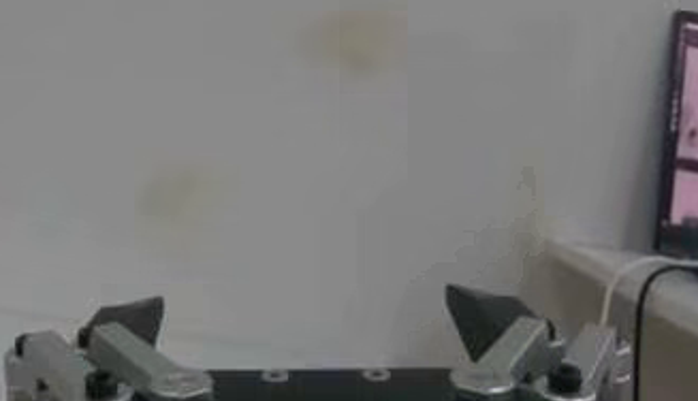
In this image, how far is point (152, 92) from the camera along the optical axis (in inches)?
26.08

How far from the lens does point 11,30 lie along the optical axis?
630 millimetres

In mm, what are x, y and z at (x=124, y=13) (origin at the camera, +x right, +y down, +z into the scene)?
(-215, -179, 645)

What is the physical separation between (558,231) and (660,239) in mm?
98

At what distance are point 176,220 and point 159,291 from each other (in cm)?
7.4

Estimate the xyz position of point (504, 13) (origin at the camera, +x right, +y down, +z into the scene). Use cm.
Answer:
(15.7, -19.0, 72.2)

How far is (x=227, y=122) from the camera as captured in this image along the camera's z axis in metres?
0.682

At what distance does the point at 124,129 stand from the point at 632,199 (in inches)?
21.16

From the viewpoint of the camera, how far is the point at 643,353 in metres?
0.578

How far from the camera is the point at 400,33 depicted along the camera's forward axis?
702 mm

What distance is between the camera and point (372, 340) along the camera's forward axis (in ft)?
2.480

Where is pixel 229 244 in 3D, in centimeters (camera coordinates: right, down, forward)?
(-12.1, 4.3, 70.5)

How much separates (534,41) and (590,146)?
0.416 feet

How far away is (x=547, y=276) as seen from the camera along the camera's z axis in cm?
77.2

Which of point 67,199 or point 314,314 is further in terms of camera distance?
point 314,314

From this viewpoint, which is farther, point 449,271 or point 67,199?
point 449,271

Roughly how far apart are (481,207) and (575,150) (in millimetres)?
117

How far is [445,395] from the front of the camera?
168 mm

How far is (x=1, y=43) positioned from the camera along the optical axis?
63.0cm

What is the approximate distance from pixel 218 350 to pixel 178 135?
0.213m

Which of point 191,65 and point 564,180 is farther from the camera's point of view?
point 564,180
